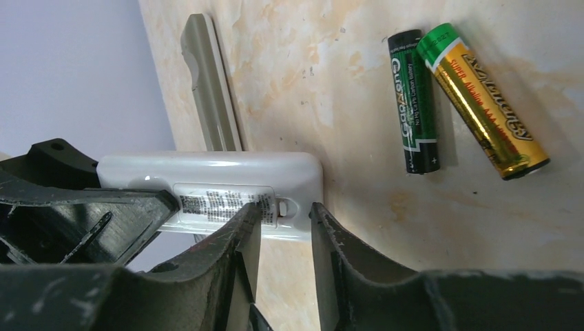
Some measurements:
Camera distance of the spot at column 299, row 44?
The camera sees the spot at column 299, row 44 at a depth of 14.5 cm.
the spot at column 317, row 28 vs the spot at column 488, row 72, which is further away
As for the spot at column 317, row 28 and the spot at column 488, row 72, the farther away is the spot at column 317, row 28.
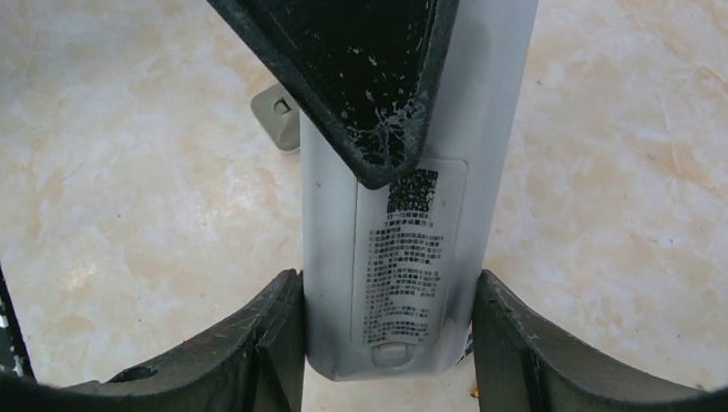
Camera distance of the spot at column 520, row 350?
The camera sees the spot at column 520, row 350 at a depth of 8.8 cm.
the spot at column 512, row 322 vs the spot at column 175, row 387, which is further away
As for the spot at column 512, row 322 and the spot at column 175, row 387, the farther away is the spot at column 512, row 322.
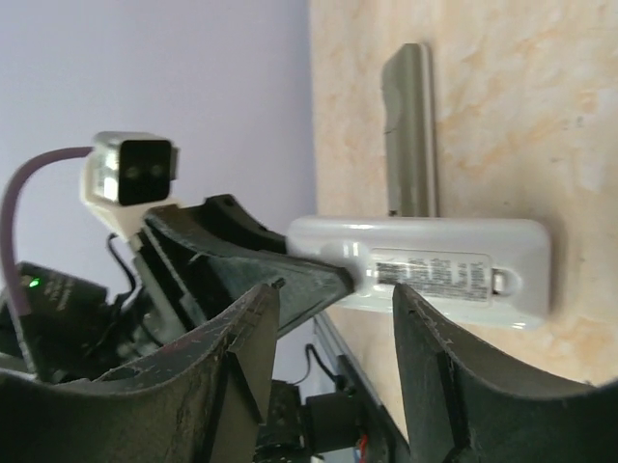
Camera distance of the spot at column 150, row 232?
The camera sees the spot at column 150, row 232 at a depth of 23.9 cm.
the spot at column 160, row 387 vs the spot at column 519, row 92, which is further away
As for the spot at column 160, row 387 and the spot at column 519, row 92, the farther away is the spot at column 519, row 92.
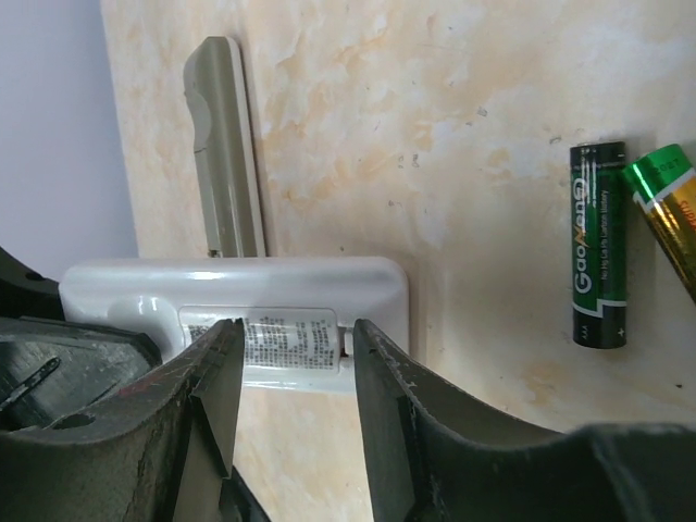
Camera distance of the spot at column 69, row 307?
The camera sees the spot at column 69, row 307 at a depth of 16.7 cm.
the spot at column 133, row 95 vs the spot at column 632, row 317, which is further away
As for the spot at column 133, row 95 and the spot at column 632, row 317, the farther away is the spot at column 133, row 95.
